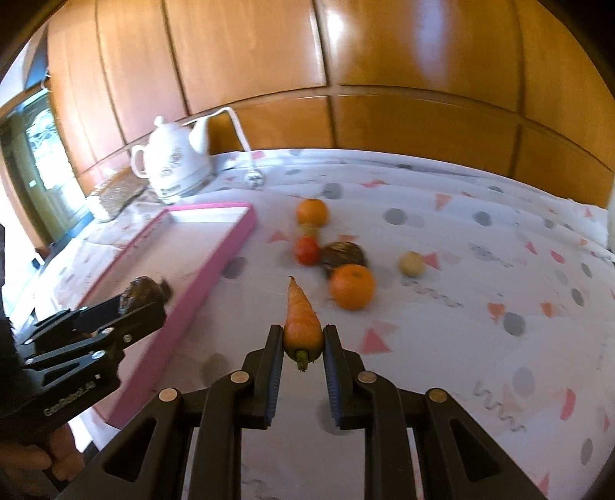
**Question:** With sorted(objs, key=lambda o: o.x), would the white kettle appear before or after a detection at the image's centre column?
**Answer:** before

**Question:** If a gradient fades the image to black at its bottom edge, which of the small round pale-yellow fruit at (411, 262) or the white kettle would be dimmed more?
**Answer:** the small round pale-yellow fruit

**Question:** Were the orange carrot and the small round pale-yellow fruit at (411, 262) swapped, would the camera then see the small round pale-yellow fruit at (411, 262) to the left or right of the orange carrot?
**Answer:** left

**Question:** After swapping the positions of the white kettle and the orange carrot in an editor, which side of the white kettle is the orange carrot on, left or right?
**Answer:** left

**Question:** To focus on the white kettle instead of the dark brown fruit at (336, 254), should a photographer set the lens farther or nearer?
**Answer:** farther

**Question:** With y pointing up, when moving the mouse from the small round pale-yellow fruit at (411, 262) to the white kettle, is the vertical offset positive or negative?
**Answer:** positive

